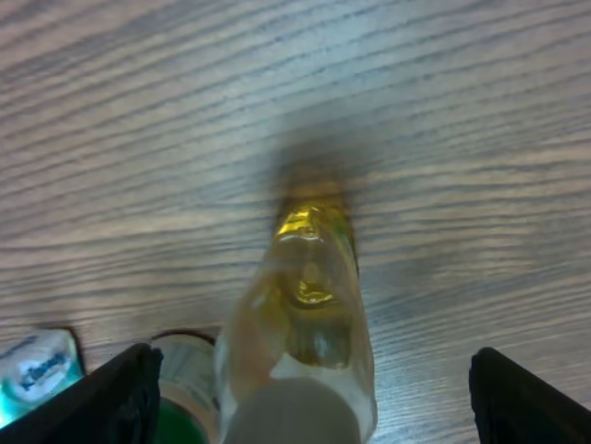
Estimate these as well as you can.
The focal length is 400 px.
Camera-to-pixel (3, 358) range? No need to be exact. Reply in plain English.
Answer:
From the look of it, pixel (3, 358) is 22 centimeters from the camera.
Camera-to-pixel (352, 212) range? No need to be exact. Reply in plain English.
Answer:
From the look of it, pixel (352, 212) is 22 centimeters from the camera.
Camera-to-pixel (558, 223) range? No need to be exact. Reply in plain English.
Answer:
From the look of it, pixel (558, 223) is 21 centimeters from the camera.
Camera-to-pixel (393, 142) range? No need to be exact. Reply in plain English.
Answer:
From the look of it, pixel (393, 142) is 21 centimeters from the camera.
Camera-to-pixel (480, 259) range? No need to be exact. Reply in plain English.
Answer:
From the look of it, pixel (480, 259) is 22 centimeters from the camera.
